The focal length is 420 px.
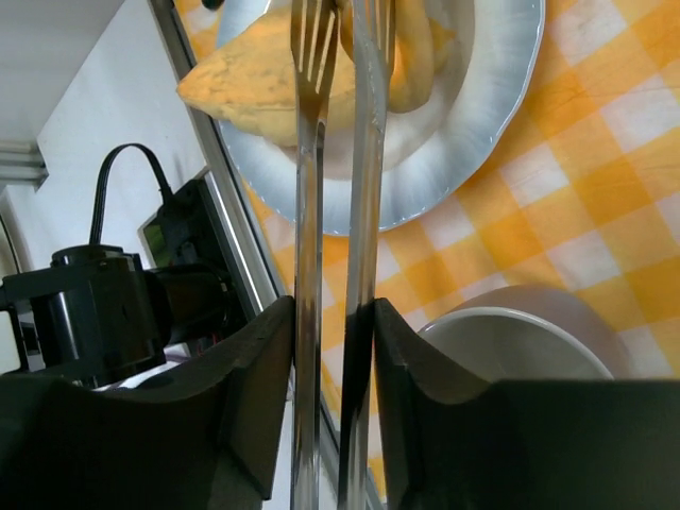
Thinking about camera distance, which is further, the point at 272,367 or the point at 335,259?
the point at 335,259

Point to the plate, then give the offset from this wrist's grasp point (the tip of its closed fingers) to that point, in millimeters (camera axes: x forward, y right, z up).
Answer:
(468, 117), offset (53, 64, 85)

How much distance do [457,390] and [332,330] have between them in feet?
0.706

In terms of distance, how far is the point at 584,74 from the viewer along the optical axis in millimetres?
195

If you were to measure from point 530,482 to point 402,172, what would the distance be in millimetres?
204

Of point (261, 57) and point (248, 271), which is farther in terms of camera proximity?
point (248, 271)

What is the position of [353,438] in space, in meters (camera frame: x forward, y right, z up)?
(0.129, 0.001, -0.058)

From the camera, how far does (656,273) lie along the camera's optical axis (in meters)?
0.187

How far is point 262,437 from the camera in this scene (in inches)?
3.94

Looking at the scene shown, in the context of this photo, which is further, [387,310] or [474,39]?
[474,39]

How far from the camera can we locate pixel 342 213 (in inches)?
9.63

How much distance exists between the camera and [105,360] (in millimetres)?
238

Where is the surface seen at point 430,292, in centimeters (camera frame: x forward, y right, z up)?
(25.1, 4.9, -2.5)

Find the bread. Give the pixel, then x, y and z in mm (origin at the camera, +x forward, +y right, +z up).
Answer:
[250, 90], at (236, -56, 91)

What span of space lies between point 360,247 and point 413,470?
7.4 centimetres

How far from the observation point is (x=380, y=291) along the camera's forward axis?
268mm

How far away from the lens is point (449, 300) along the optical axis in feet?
0.808

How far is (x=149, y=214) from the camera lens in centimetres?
40.0

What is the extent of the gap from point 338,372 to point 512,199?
0.510ft
